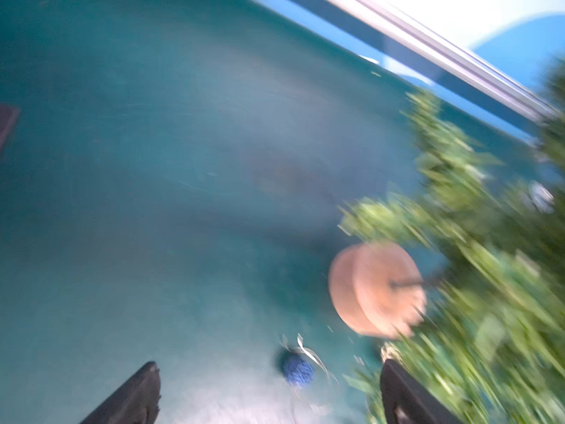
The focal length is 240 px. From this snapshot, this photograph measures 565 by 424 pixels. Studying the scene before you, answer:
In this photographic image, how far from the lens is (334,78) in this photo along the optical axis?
0.416 metres

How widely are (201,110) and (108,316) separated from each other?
23.1 centimetres

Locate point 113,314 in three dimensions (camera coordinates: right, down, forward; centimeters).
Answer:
(-15.2, 8.6, 20.0)

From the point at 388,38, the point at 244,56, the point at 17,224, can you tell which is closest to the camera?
the point at 17,224

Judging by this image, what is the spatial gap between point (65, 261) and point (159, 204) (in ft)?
0.301

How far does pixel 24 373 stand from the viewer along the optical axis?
0.167m

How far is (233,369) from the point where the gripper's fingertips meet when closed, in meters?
0.168

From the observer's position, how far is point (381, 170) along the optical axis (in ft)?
1.302

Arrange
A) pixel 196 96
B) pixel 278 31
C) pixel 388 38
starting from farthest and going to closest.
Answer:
1. pixel 388 38
2. pixel 278 31
3. pixel 196 96

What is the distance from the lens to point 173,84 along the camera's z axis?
0.291m

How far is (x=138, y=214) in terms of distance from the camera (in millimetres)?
232

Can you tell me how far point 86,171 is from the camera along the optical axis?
0.225 meters

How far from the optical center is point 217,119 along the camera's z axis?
0.300m

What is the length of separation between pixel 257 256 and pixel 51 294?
18.7cm

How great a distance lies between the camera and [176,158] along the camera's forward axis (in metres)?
0.265

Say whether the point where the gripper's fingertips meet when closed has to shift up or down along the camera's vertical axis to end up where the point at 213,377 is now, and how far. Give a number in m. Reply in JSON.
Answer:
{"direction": "down", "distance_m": 0.093}

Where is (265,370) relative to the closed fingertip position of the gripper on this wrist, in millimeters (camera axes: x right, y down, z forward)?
(-13, 98, 146)

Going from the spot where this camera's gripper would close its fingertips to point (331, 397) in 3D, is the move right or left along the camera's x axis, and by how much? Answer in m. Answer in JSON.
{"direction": "right", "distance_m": 0.060}

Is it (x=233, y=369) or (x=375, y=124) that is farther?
(x=375, y=124)

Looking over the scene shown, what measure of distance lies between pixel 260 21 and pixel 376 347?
1.538 feet

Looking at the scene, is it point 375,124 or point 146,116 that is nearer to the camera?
point 146,116

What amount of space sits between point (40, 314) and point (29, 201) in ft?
0.308

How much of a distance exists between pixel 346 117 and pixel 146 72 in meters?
0.291

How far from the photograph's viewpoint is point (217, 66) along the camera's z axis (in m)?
0.325

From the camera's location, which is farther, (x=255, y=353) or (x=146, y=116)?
(x=146, y=116)

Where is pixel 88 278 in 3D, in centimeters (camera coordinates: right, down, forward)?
(-17.4, 5.6, 20.1)

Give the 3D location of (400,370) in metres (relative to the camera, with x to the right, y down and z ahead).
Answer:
(0.042, 0.052, 0.083)
